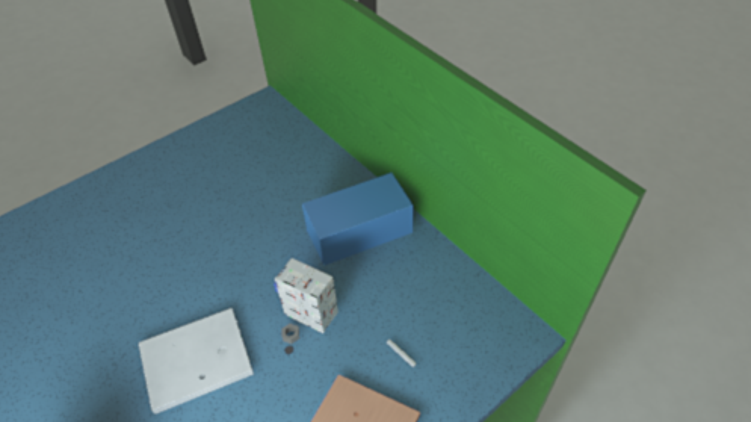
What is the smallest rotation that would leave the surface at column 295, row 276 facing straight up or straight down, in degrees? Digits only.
0
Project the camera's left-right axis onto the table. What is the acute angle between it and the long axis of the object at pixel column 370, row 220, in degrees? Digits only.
24
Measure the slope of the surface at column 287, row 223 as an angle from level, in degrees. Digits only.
0
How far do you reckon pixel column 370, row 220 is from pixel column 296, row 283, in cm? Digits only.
22.5
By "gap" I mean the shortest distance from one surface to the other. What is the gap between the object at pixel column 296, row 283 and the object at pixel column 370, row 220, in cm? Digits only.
8.3
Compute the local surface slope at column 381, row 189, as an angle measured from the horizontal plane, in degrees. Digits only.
0
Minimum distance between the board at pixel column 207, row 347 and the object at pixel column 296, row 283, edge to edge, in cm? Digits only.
9.5
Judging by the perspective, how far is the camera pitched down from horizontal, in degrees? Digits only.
50
